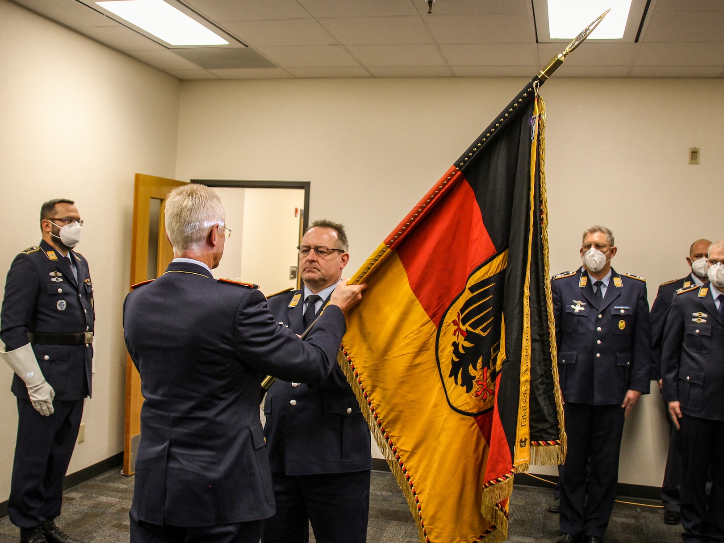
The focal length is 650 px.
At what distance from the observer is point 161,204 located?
5007mm

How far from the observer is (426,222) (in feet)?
6.35

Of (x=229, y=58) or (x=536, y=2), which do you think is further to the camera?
(x=229, y=58)

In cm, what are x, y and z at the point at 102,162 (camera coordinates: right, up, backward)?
(-175, 74, -443)

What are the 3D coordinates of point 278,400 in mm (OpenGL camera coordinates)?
(-267, -411, -2076)

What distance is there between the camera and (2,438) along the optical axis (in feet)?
12.0

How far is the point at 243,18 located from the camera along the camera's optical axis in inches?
149

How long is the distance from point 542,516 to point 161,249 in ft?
10.6

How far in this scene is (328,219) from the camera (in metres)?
5.17

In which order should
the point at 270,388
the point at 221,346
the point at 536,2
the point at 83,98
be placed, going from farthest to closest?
the point at 83,98, the point at 536,2, the point at 270,388, the point at 221,346

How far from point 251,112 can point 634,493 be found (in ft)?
13.1

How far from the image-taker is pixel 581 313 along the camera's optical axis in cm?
366

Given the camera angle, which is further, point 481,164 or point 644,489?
point 644,489

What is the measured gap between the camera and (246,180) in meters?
5.21

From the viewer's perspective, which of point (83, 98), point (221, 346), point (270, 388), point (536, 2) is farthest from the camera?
point (83, 98)

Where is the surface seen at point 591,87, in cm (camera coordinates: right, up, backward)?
(163, 131, -464)

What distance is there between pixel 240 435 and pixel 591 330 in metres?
2.53

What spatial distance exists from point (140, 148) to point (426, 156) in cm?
212

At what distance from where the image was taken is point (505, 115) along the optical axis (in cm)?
179

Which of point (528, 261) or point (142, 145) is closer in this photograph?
point (528, 261)

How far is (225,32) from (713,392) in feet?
11.4

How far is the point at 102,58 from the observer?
14.5 feet

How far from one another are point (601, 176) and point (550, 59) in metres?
0.92
